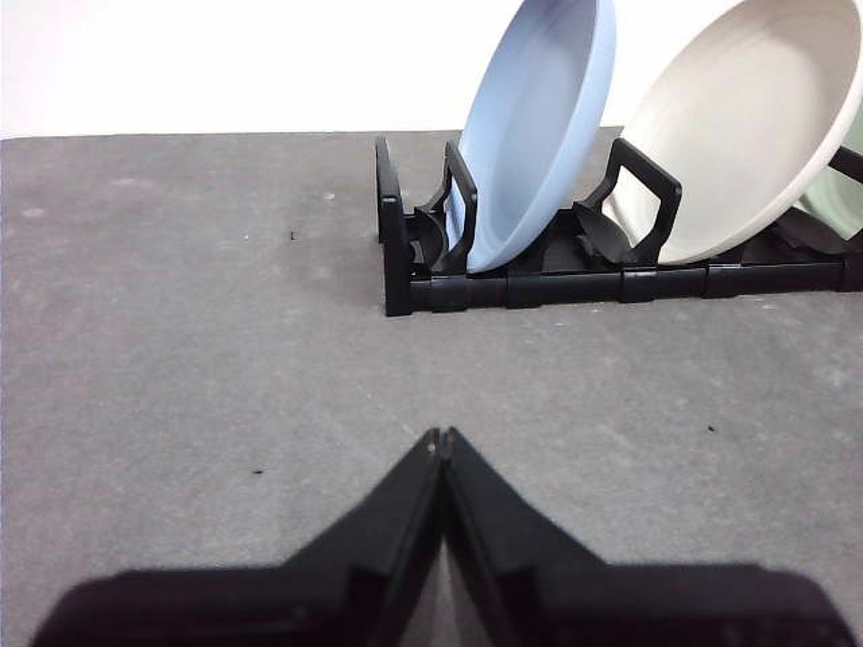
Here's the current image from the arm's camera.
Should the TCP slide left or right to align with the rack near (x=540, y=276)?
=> Right
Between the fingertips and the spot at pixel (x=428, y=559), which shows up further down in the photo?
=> The spot at pixel (x=428, y=559)
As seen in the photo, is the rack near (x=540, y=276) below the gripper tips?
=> No
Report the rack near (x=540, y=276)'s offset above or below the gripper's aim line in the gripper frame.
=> 35 millimeters down
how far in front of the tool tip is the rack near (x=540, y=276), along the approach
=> 257 millimeters
